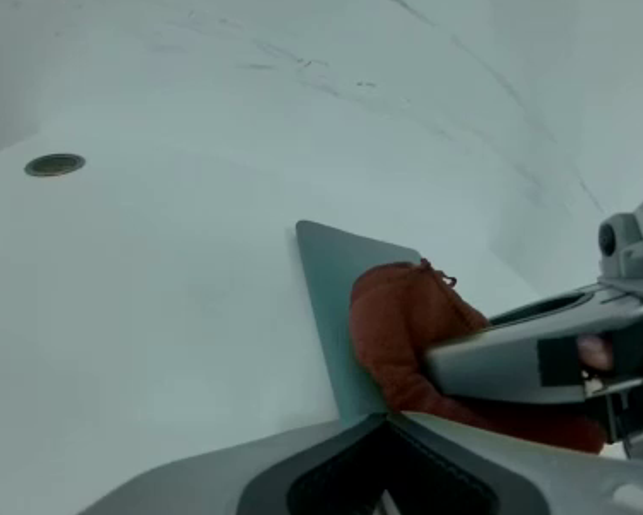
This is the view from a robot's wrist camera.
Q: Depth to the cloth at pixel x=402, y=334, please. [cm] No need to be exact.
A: 12
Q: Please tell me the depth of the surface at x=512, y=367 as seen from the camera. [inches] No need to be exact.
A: 3
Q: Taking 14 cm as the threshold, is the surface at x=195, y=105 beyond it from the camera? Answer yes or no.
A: yes
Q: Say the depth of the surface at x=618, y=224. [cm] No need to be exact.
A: 7
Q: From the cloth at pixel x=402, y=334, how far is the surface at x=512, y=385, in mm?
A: 58
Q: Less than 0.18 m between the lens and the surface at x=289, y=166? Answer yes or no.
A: no
